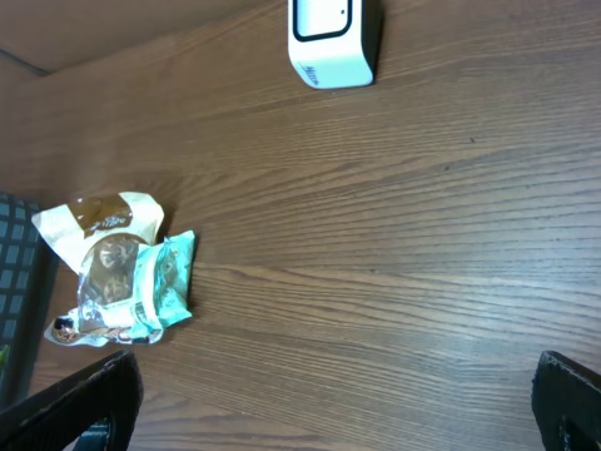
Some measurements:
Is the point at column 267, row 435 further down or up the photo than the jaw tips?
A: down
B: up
A
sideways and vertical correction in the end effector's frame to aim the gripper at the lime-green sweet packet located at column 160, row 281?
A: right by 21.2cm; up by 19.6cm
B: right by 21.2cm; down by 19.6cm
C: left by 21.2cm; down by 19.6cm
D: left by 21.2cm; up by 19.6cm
C
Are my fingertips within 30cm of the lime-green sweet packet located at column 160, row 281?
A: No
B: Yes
A
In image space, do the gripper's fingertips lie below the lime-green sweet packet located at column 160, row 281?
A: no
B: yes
B
